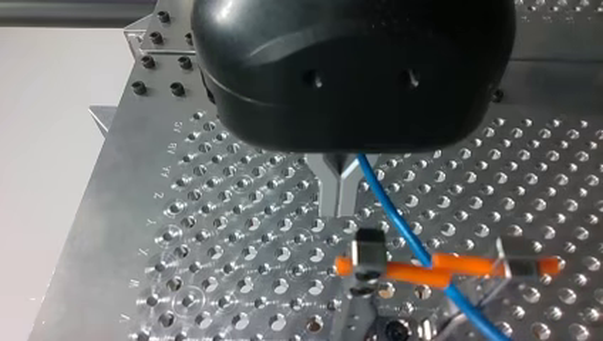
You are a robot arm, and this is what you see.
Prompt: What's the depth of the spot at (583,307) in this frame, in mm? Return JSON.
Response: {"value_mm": 237}

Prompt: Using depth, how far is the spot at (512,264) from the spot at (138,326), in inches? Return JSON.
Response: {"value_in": 8}

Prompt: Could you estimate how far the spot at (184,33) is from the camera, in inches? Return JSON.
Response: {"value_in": 15}

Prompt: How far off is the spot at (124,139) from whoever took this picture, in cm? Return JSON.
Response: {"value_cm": 31}

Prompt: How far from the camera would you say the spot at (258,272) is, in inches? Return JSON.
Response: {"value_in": 10}

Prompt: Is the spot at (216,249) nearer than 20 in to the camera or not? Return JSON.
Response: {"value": true}

